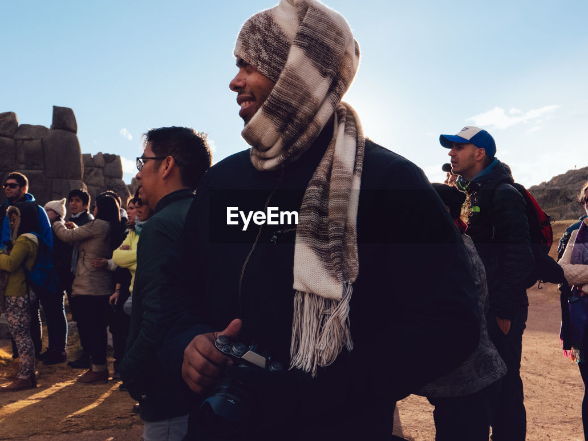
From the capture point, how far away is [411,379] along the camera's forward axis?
113 centimetres

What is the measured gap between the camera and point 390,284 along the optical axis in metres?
1.23

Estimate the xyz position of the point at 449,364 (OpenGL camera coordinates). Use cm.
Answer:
(37, -34, -115)

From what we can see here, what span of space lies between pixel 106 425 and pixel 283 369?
4554mm

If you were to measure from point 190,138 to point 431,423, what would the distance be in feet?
12.3

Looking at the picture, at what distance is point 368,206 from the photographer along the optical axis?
1269 millimetres

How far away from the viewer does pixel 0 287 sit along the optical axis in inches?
234

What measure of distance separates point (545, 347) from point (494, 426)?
5987 millimetres

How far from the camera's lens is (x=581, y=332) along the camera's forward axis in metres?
3.66

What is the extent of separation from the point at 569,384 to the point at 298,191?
632cm

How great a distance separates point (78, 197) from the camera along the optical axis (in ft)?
23.0

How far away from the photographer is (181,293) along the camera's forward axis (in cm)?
158

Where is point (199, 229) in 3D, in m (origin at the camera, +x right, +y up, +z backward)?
(-0.30, -0.03, -1.60)

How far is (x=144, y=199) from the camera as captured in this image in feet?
9.30

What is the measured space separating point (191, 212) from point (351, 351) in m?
0.76

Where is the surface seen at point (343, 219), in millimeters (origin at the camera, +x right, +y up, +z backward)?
(124, 2, -1237)

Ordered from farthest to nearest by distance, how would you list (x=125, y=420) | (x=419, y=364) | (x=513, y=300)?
(x=125, y=420)
(x=513, y=300)
(x=419, y=364)

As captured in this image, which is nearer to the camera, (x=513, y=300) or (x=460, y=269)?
(x=460, y=269)

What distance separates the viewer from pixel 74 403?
5.67 meters

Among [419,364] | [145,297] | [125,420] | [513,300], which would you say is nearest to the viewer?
[419,364]

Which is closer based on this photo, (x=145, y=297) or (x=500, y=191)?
(x=145, y=297)

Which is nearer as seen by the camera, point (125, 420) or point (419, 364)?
point (419, 364)

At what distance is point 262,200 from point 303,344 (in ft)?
1.49
